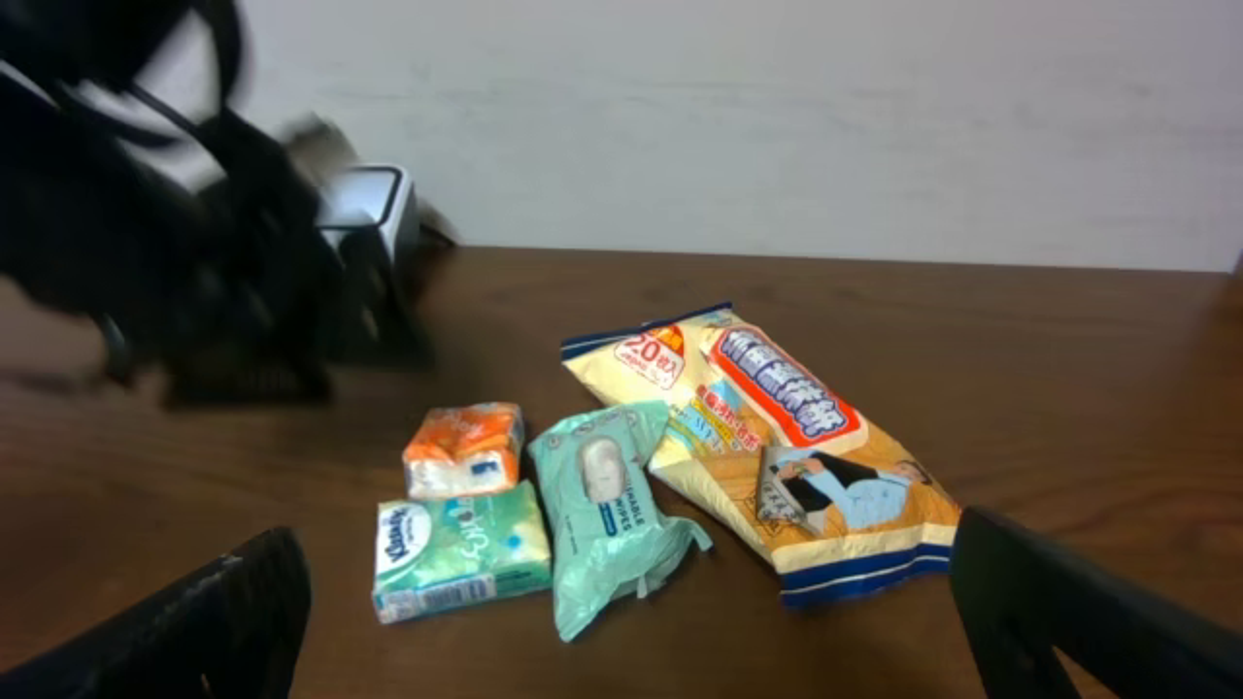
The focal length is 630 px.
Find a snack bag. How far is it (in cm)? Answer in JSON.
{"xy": [702, 360], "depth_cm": 34.0}
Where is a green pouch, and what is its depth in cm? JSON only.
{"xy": [624, 544], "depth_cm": 26.2}
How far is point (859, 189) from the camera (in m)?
0.570
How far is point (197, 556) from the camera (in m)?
0.299
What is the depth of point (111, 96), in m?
0.193
